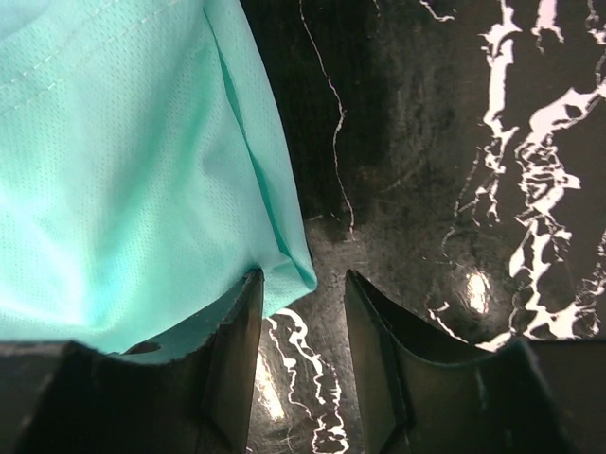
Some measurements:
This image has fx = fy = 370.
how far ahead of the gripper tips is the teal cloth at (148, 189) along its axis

9 mm.

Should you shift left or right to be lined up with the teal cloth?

Left.

